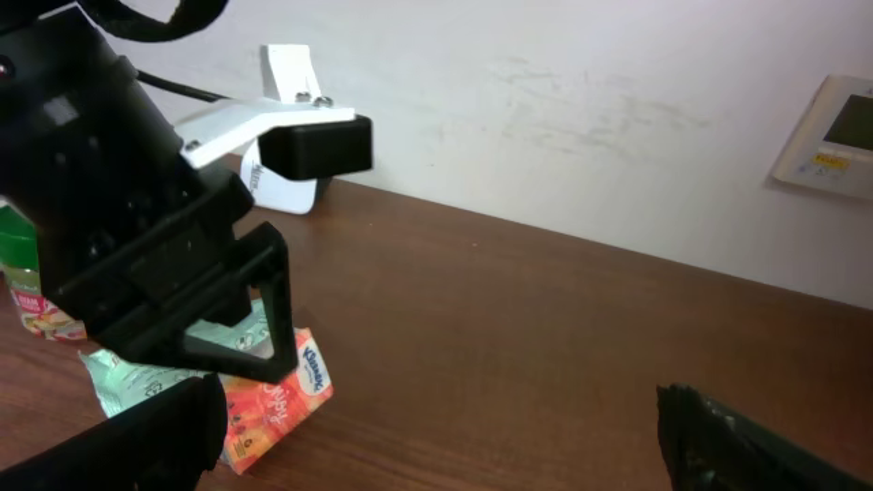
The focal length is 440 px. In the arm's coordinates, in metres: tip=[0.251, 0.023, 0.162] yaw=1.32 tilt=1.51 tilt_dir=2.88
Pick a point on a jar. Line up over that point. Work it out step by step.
Jar: at (47, 321)
Going straight down, the gripper lands: below the picture
Error right in the picture ≈ -0.235 m
Error up in the picture ≈ 0.165 m
Picture right, in the arm's axes = (cos(yaw), sin(yaw)) = (cos(1.32), sin(1.32)) = (0.248, 0.969)
Picture up, in the arm's axes = (-sin(yaw), cos(yaw)) = (-0.969, 0.248)
Move = error right × picture right + error up × picture up = -0.235 × (0.248, 0.969) + 0.165 × (-0.969, 0.248) = (-0.218, -0.187) m
New position = tip + move = (0.251, 0.023) + (-0.218, -0.187) = (0.033, -0.164) m
Length of the move = √((-0.218)² + (-0.187)²) = 0.287 m
Already lined up (within 0.02 m)? 0.287 ≥ 0.02, so no
